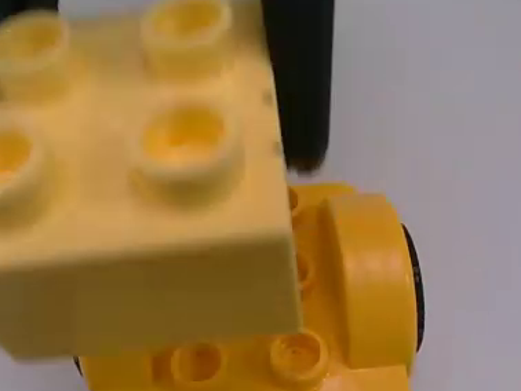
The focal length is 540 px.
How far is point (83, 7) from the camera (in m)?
0.177
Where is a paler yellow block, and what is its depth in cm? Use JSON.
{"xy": [110, 218], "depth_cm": 4.9}
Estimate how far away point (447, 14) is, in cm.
16.9
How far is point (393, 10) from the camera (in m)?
0.171
